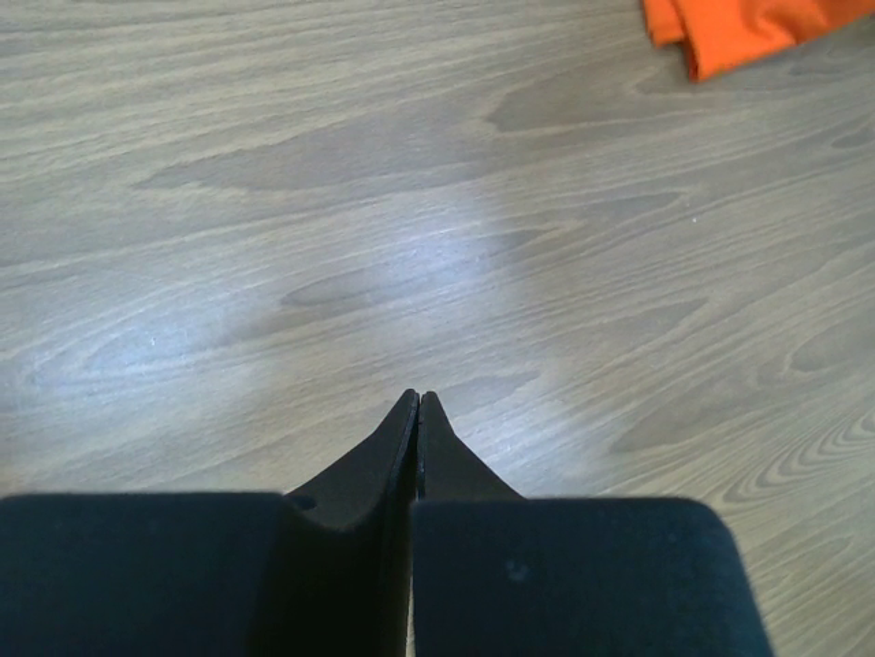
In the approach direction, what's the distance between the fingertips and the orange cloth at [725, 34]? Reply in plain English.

The forward offset of the orange cloth at [725, 34] from the gripper's fingertips along the gripper's axis is 11.4 in.

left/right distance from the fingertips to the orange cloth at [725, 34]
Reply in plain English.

The TCP must translate sideways to align with the orange cloth at [725, 34], by 7.5 in to the right.

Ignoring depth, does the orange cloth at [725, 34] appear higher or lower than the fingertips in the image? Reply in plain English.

In the image, the orange cloth at [725, 34] appears higher than the fingertips.

